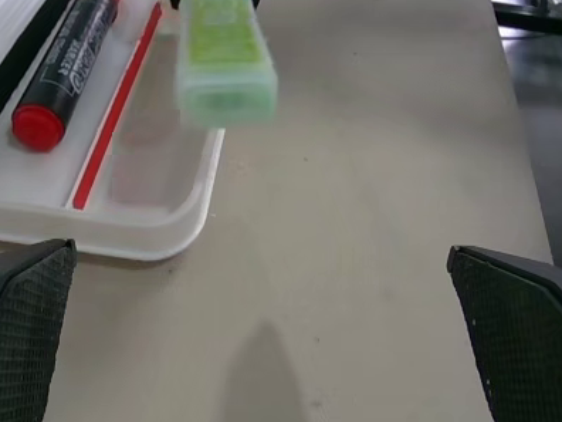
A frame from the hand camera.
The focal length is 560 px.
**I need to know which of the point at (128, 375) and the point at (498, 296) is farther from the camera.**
the point at (128, 375)

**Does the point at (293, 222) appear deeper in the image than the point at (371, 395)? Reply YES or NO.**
YES

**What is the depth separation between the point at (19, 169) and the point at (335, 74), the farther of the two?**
about 51mm

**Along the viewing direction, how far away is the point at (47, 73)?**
about 203mm

